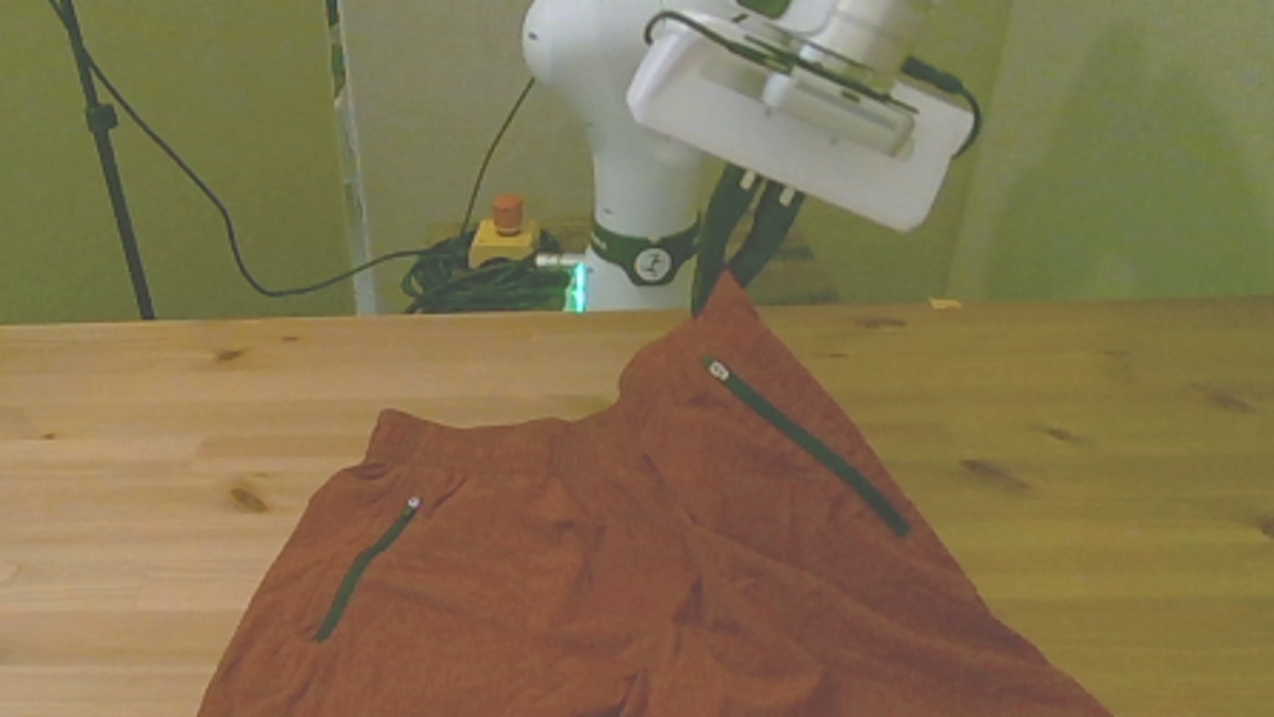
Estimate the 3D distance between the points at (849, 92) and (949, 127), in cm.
7.3
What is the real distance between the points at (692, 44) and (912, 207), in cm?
17.7
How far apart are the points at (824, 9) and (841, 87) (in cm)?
4.7
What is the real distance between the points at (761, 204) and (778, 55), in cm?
9.4
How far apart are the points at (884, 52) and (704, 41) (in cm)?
10.1
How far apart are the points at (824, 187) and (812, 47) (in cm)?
9.1
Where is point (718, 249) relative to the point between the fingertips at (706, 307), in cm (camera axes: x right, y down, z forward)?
0.2, -3.4, -2.8
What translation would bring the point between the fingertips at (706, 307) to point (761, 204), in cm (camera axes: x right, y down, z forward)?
2.6, -6.1, -4.0
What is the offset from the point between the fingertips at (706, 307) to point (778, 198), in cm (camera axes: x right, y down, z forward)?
3.6, -6.5, -4.1
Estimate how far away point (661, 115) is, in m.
0.67
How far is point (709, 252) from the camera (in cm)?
72.1
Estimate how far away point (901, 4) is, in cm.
62.0
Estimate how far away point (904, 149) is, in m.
0.68
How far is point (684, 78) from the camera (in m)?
0.66
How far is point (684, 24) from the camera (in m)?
0.66
